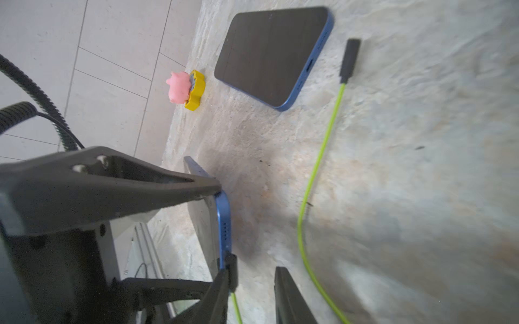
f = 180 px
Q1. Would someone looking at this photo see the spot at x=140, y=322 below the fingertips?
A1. yes

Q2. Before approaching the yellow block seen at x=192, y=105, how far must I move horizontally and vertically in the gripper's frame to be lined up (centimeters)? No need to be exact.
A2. left: 10 and up: 5

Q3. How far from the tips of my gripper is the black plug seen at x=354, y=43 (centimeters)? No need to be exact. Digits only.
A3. 13

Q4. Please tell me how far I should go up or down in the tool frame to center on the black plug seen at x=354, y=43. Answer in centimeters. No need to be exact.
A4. up: 10

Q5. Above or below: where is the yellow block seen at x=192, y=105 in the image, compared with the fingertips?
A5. above

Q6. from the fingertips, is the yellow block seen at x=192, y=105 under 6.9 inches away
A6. no

